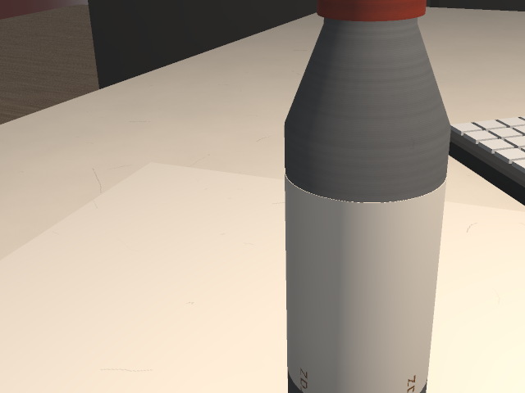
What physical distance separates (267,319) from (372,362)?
0.089 meters

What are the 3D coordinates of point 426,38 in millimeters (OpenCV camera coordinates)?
(213, -207, 860)

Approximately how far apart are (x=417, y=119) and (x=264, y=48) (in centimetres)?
66.9

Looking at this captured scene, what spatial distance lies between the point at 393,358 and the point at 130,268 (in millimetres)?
165

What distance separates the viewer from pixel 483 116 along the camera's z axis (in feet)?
1.796

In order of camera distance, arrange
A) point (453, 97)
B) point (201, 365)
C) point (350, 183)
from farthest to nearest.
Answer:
point (453, 97) > point (201, 365) > point (350, 183)

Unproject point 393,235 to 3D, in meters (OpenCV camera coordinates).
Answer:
(0.037, 0.011, 0.186)

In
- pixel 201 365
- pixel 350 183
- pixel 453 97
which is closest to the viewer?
pixel 350 183

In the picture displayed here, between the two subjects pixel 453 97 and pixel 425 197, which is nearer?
pixel 425 197

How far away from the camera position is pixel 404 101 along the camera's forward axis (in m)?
0.176

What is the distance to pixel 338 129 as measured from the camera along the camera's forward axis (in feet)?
0.583

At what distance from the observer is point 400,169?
17.8cm

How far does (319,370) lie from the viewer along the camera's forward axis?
0.692 ft

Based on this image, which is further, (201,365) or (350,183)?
(201,365)

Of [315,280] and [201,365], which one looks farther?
[201,365]

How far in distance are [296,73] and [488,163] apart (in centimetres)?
32.8

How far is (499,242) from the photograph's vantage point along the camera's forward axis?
1.128 feet

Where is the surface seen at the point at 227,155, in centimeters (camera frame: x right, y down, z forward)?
(-2.5, -2.9, 47.9)

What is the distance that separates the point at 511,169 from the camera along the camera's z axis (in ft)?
1.305

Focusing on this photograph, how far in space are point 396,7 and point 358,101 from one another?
2.6cm

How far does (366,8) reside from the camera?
170 millimetres

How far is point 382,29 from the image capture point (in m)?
0.174

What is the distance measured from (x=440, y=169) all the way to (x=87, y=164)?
334mm
